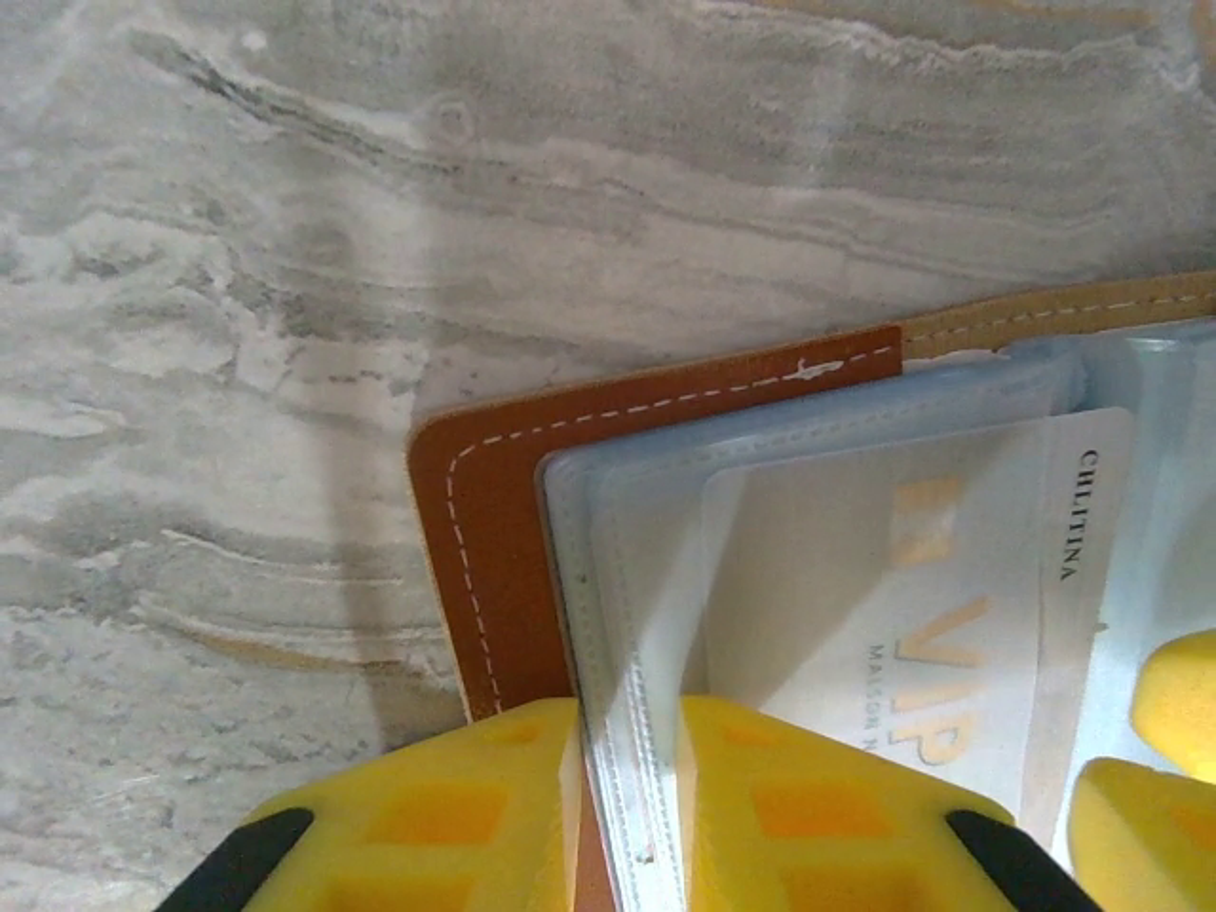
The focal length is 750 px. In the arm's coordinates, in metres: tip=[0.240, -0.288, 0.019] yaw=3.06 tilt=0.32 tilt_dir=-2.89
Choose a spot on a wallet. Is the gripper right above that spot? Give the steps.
Wallet: at (918, 536)
Spot straight below the gripper: (627, 737)
Gap right in the image ≈ 0.034 m
Gap up in the image ≈ 0.026 m
Image right, in the arm's axes = (cos(yaw), sin(yaw)) = (cos(3.06), sin(3.06)) = (-0.997, 0.082)
Image up, in the arm's axes = (-sin(yaw), cos(yaw)) = (-0.082, -0.997)
Move = gap right * image right + gap up * image up = 0.034 * (-0.997, 0.082) + 0.026 * (-0.082, -0.997) = (-0.036, -0.023) m
New position = tip + move = (0.240, -0.288) + (-0.036, -0.023) = (0.204, -0.311) m
Distance to move = sqrt((-0.036)^2 + (-0.023)^2) = 0.043 m
Lined up (within 0.02 m)? 0.043 >= 0.02, so no
